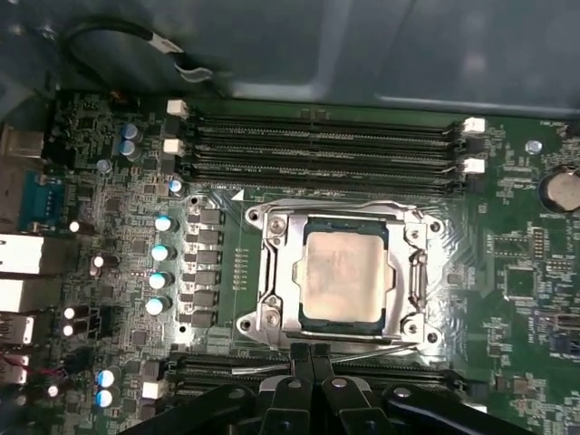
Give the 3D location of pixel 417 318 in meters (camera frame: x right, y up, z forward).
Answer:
(0.064, -0.048, 0.176)

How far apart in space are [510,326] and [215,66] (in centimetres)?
19.6

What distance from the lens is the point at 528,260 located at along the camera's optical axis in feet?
0.604

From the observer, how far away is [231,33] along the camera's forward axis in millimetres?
145

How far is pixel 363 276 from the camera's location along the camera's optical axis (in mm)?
176

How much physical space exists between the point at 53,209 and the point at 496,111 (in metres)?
0.238

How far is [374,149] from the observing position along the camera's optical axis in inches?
7.38

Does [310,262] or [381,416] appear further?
[310,262]

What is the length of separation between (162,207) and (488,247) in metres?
0.170

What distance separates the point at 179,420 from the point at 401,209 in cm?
13.9

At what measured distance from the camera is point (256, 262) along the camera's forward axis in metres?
0.184

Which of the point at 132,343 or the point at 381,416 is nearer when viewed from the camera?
the point at 381,416

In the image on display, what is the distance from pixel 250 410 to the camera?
10.4cm

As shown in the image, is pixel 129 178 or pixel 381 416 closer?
pixel 381 416

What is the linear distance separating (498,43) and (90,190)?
19.8 cm

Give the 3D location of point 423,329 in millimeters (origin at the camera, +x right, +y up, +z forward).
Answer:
(67, -53, 176)

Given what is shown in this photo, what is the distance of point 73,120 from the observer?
193mm

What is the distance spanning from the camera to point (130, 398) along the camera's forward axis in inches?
6.98

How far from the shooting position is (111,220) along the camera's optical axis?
187 millimetres

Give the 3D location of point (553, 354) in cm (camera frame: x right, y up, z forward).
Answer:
(13.4, -6.7, 17.9)

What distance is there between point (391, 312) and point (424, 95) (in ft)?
0.360
